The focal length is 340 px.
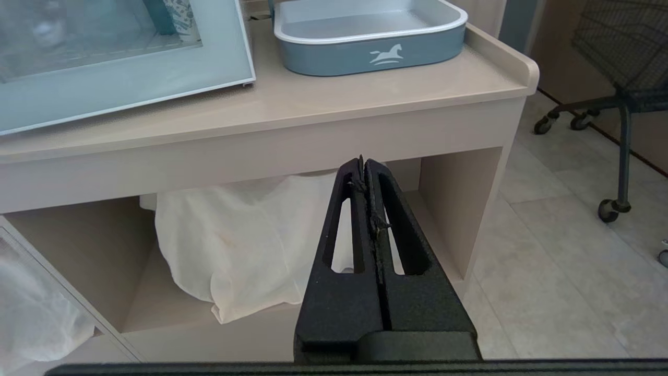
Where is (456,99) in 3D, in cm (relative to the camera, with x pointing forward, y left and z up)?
(48.1, -17.2, 12.6)

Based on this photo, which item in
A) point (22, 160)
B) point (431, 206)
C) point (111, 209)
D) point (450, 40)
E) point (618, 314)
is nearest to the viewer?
point (22, 160)

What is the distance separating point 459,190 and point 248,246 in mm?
483

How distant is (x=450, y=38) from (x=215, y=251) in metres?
0.62

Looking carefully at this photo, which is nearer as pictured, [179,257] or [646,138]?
[179,257]

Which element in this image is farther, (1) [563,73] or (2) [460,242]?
(1) [563,73]

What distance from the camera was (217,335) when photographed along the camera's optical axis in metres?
0.81

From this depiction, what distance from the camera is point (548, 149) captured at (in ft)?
5.71

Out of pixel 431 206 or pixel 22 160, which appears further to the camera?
pixel 431 206

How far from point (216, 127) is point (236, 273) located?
412mm

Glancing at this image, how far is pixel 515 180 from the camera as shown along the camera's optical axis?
1.59m

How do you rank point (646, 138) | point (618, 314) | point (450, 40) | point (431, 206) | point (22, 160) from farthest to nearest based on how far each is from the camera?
point (646, 138) → point (618, 314) → point (431, 206) → point (450, 40) → point (22, 160)

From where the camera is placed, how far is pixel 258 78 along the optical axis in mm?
572

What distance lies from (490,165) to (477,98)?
166mm

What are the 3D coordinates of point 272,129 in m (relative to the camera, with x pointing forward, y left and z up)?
(0.479, 0.091, 0.082)

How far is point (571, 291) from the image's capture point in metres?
1.19

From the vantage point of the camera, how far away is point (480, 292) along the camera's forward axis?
1.21m

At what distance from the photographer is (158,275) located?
34.18 inches

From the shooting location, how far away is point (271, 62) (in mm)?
628

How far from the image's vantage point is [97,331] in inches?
29.85

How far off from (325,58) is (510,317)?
3.483 ft

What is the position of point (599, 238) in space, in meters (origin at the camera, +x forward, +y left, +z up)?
(1.336, -1.049, -0.203)

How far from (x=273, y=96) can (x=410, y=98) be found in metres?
0.21
